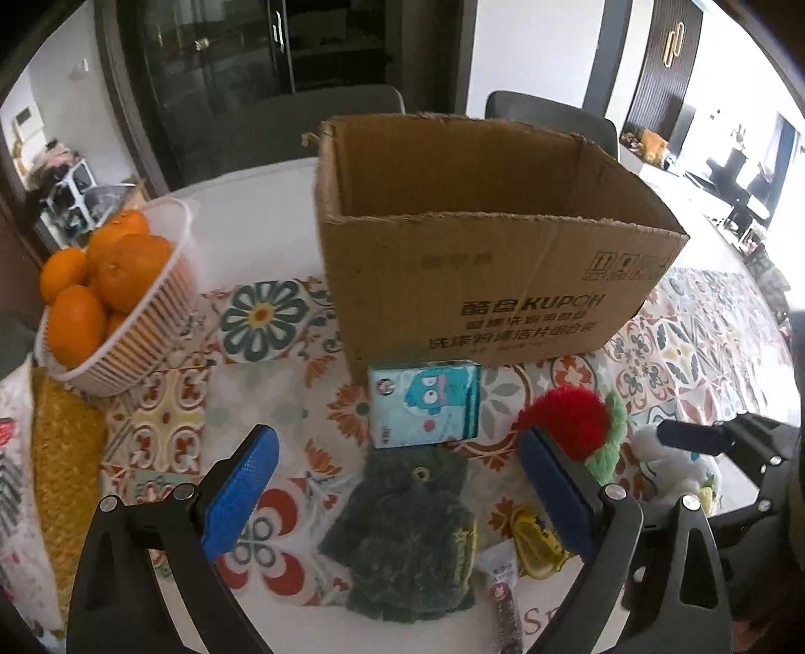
the large cardboard box at (484, 241) distance from the dark green plush at (403, 535): 15.9 cm.
required jaw opening for the blue tissue pack: 7.0 cm.
